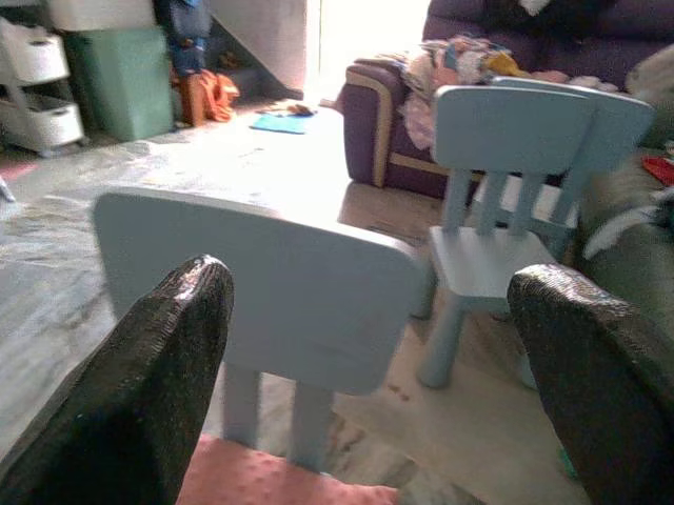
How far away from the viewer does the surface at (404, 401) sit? 101.8 centimeters or so.
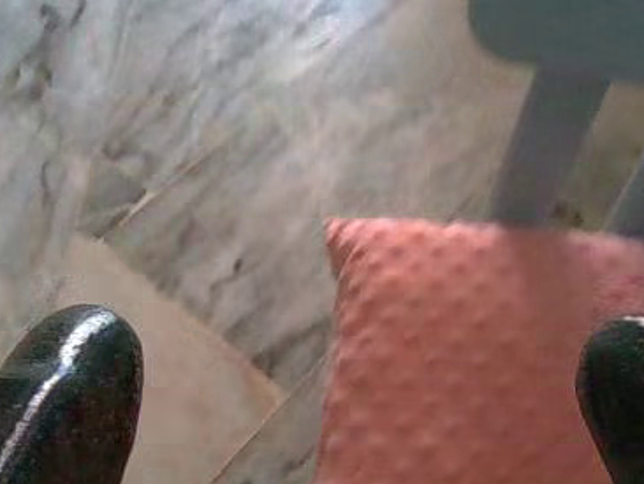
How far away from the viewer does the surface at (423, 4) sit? 119.6 centimeters or so.
